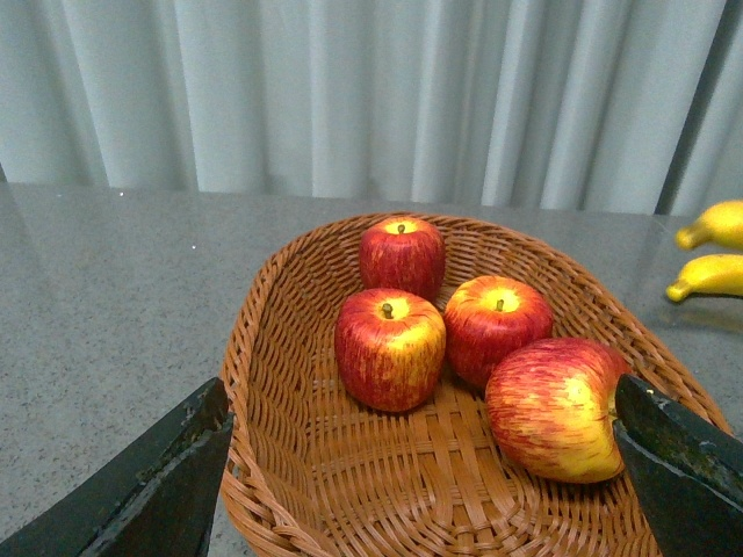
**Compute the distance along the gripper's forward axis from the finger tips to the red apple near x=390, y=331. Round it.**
5in more.

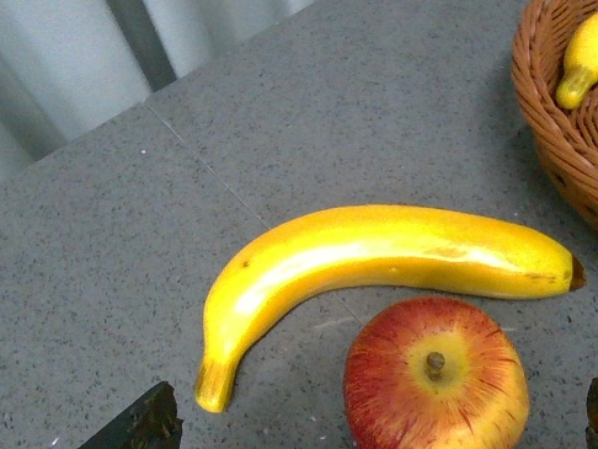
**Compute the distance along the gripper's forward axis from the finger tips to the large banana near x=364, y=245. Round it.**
5in more.

